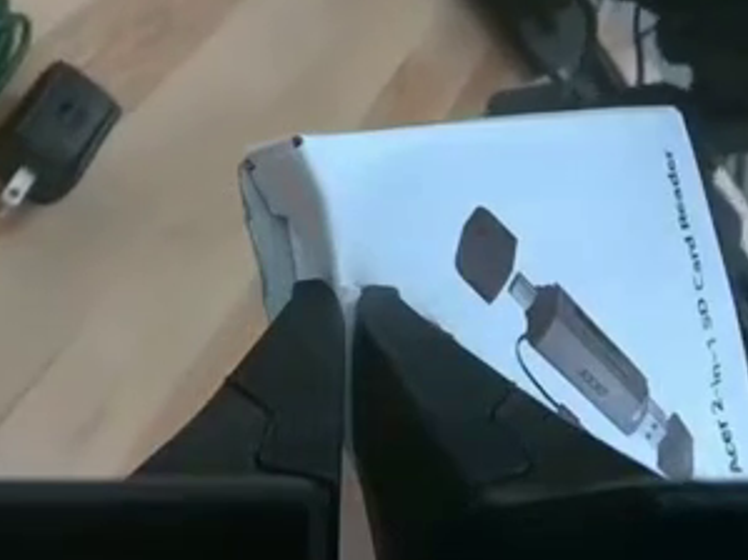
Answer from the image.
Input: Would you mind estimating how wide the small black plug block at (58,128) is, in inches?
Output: around 1.3 in
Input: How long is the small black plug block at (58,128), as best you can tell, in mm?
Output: around 54 mm
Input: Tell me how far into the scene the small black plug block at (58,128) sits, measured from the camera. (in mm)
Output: around 283 mm
